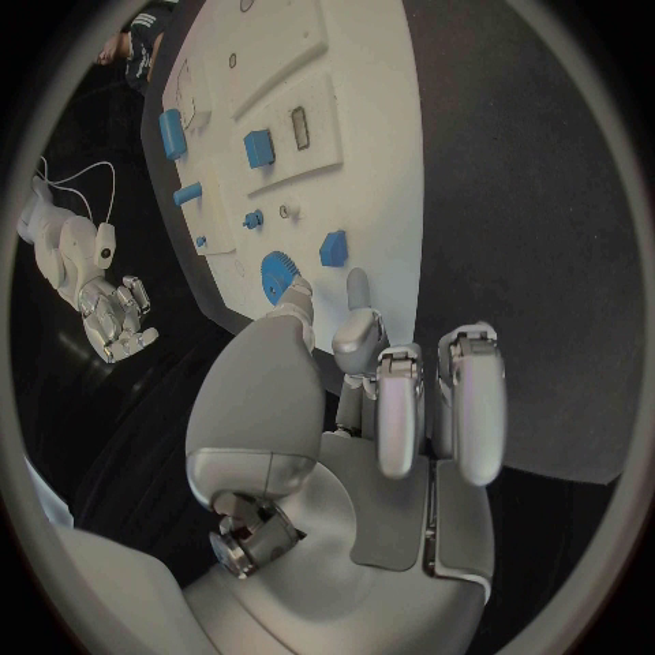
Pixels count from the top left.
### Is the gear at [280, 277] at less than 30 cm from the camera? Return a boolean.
true

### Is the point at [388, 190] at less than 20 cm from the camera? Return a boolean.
true

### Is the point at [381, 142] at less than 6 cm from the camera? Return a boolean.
false

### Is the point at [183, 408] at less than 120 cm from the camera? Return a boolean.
true

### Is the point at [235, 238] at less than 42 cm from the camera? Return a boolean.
true

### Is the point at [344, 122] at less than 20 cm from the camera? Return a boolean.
true

